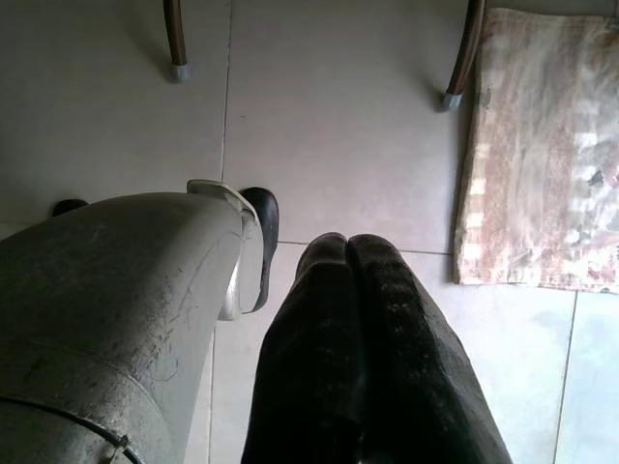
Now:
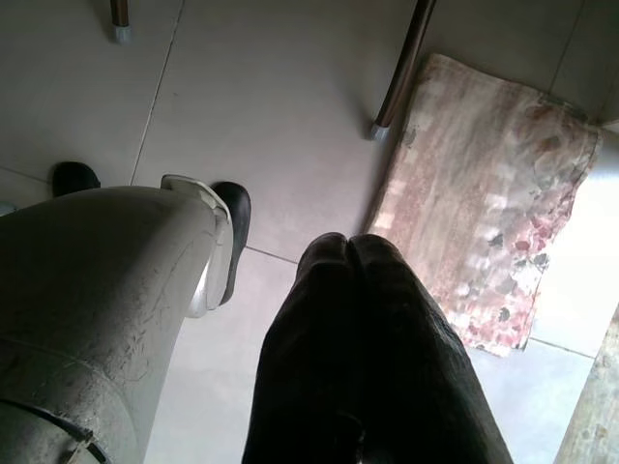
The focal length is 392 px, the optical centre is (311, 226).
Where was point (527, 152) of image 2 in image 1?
[606, 81]
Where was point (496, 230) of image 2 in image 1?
[593, 168]
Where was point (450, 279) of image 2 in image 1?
[556, 229]
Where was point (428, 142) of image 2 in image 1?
[504, 98]
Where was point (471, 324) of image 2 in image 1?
[590, 269]
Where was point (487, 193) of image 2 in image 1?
[575, 134]
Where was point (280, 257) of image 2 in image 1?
hidden
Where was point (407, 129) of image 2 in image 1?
[481, 90]
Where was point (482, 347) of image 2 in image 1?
[606, 290]
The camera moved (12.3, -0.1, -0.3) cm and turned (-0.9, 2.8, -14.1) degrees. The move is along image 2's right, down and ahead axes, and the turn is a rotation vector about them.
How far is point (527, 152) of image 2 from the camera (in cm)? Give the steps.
Match in image 1: (606, 81)
Lens distortion: small
With the camera's turn undone = (606, 81) rotated by (0.9, -2.8, 14.1) degrees = (604, 151)
Shift in x = 604 - 527 = 77 px
Pixels from centre = 604 - 311 = 293 px
Depth = (focal length · move right - pixels from centre · move ahead) / shift = (392 · 12.3 - 293 · (-0.3)) / 77 = (4821.6 - (-87.9)) / 77 = 4909.5 / 77 = 63.8 cm
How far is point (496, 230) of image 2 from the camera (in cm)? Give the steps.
Match in image 1: (593, 168)
Lens distortion: small
With the camera's turn undone = (593, 168) rotated by (0.9, -2.8, 14.1) degrees = (571, 230)
Shift in x = 571 - 496 = 75 px
Pixels from centre = 571 - 311 = 260 px
Depth = (focal length · move right - pixels from centre · move ahead) / shift = (392 · 12.3 - 260 · (-0.3)) / 75 = (4821.6 - (-78)) / 75 = 4899.6 / 75 = 65.3 cm
